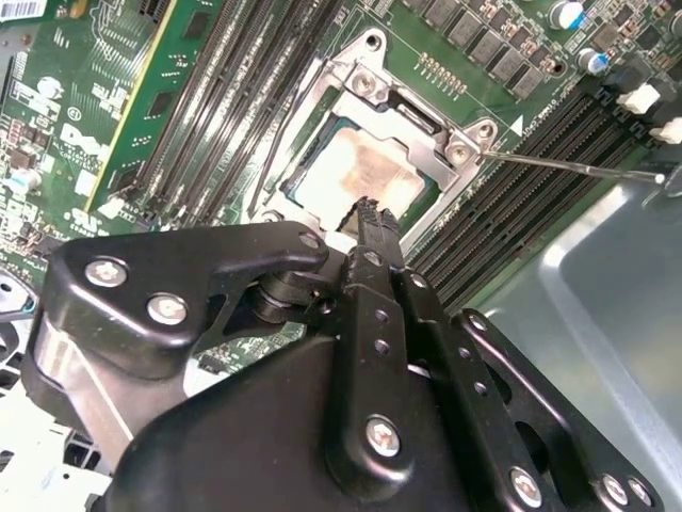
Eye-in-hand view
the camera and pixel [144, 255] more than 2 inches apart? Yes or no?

Yes

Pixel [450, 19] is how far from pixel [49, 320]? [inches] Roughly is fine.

~6 inches

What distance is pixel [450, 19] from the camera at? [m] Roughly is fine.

0.14 meters.

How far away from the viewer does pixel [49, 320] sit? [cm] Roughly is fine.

Close to 7 centimeters.

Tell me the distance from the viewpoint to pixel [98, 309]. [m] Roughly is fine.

Its depth is about 0.06 meters.

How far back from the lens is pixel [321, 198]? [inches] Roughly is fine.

Pixel [321, 198] sits about 7 inches away.

